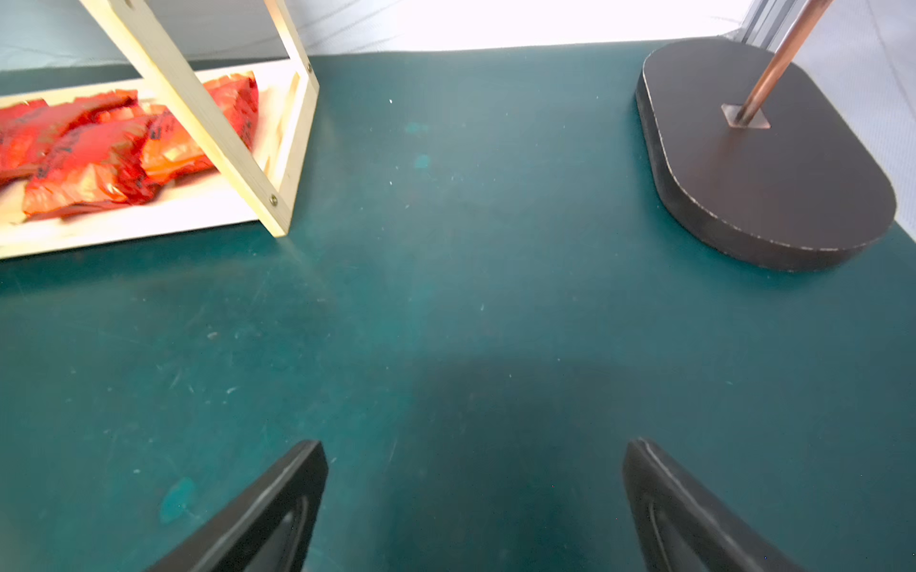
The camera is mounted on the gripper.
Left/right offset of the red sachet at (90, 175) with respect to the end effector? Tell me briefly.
For the red sachet at (90, 175): 234 millimeters to the left.
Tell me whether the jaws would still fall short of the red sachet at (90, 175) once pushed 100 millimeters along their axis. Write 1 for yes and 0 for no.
1
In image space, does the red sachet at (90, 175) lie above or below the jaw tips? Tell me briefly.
In the image, the red sachet at (90, 175) is above the jaw tips.
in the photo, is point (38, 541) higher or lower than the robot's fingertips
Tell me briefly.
Point (38, 541) is lower in the photo.
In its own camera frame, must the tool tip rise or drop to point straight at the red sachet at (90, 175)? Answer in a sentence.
I'd say up.
